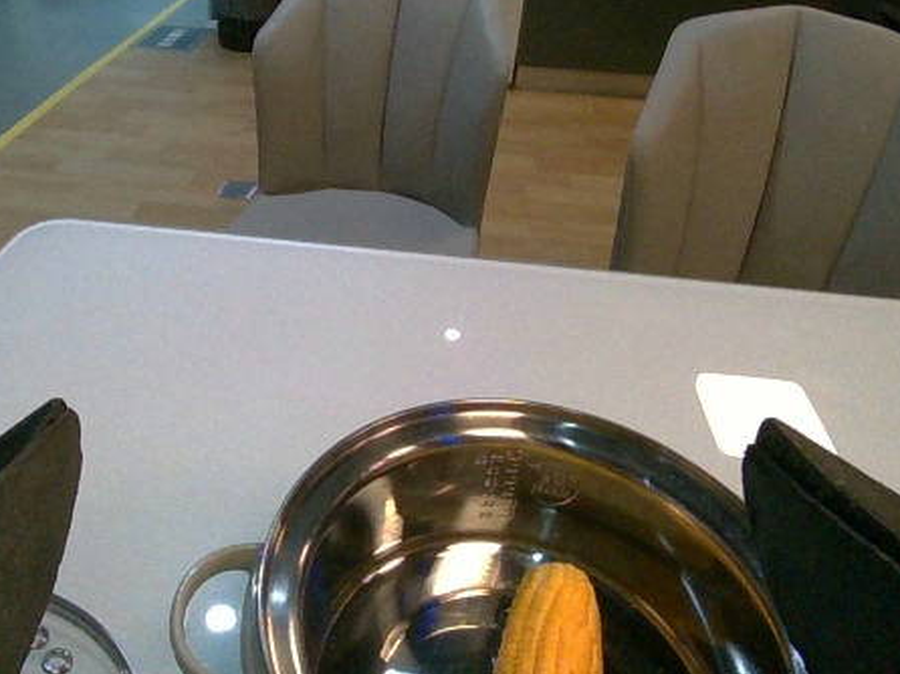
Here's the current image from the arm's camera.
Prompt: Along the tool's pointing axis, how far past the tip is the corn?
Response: 10.9 centimeters

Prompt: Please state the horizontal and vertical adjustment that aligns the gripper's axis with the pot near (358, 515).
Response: Right by 0.3 centimeters, then down by 23.4 centimeters

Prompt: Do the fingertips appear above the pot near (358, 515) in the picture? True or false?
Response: True

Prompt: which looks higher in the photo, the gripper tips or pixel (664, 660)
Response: The gripper tips

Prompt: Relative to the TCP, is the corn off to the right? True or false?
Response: True

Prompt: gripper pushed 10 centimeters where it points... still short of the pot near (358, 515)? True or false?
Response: True

